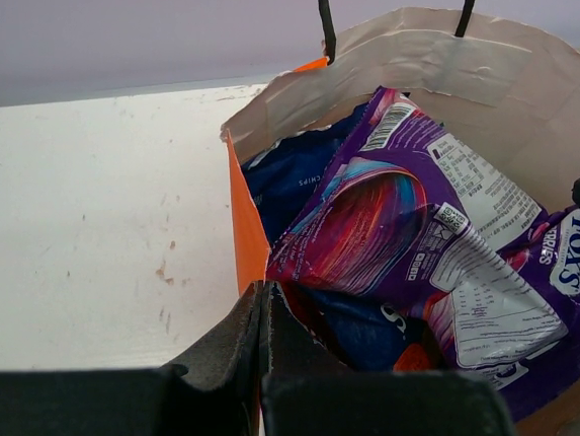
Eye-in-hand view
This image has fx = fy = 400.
Q1. How far from the camera would you say the spot at 501,208 is?
(A) 182mm
(B) 106mm
A1. A

Q2. what's the real distance the spot at 501,208 to the spot at 232,285
(A) 274mm
(B) 160mm
A2. A

Q3. Estimate the distance from the camera to the spot at 570,94.
(A) 394mm
(B) 193mm
A3. B

Q4. How far back from the lens is the spot at 232,285?
(A) 395mm
(B) 226mm
A4. A

Q5. What is the distance between the camera and the spot at 226,246?
(A) 102mm
(B) 204mm
(C) 411mm
A5. C

